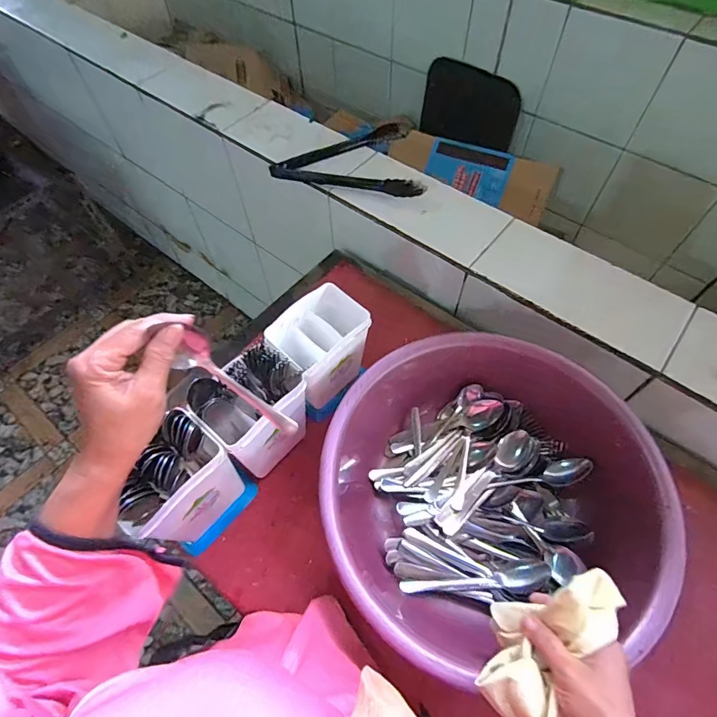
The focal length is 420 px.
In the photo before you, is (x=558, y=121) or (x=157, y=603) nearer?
(x=157, y=603)

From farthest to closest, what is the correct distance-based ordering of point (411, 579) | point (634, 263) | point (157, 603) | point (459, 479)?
point (634, 263)
point (459, 479)
point (411, 579)
point (157, 603)

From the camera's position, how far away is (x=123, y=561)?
335 millimetres

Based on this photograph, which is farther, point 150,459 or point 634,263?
point 634,263

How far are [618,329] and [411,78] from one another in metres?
1.460

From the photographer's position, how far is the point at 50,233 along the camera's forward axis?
1.782m

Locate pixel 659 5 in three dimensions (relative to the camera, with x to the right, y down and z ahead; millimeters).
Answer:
(806, -945, 1135)

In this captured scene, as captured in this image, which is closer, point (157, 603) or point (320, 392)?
point (157, 603)

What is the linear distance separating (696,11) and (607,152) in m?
0.369

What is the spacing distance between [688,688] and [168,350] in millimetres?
647

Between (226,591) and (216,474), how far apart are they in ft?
0.550

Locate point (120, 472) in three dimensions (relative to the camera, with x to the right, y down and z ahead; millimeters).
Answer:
(-164, 78, 291)

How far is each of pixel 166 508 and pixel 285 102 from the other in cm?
208.6

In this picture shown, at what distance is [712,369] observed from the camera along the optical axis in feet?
1.909

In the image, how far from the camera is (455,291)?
2.443ft

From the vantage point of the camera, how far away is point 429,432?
2.070 feet

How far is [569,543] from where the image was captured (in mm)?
523

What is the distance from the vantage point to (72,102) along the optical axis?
4.632 feet

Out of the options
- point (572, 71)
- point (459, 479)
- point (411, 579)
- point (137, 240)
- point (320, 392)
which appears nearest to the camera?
point (411, 579)

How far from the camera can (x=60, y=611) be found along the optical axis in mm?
288

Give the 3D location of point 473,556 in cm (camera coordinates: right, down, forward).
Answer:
(15.2, 26.1, 56.0)

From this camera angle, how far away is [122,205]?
68.58 inches

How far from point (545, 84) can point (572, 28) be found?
0.149m
